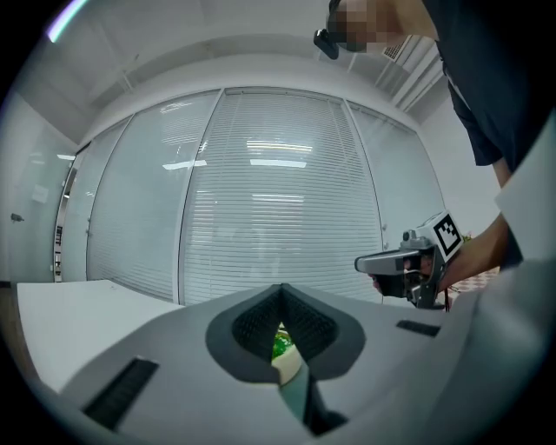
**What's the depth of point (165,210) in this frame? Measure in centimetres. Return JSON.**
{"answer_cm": 57.5}

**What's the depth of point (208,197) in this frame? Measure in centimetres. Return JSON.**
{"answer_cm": 61.7}

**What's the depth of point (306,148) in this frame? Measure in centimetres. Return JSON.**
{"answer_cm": 70.8}

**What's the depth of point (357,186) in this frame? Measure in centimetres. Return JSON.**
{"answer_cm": 68.4}

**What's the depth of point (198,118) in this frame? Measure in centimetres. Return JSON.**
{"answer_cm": 70.0}

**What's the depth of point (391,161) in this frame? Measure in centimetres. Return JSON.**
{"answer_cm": 76.3}

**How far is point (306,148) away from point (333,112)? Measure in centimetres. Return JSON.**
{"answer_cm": 51.2}

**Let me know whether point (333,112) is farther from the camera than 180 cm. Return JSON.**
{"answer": false}

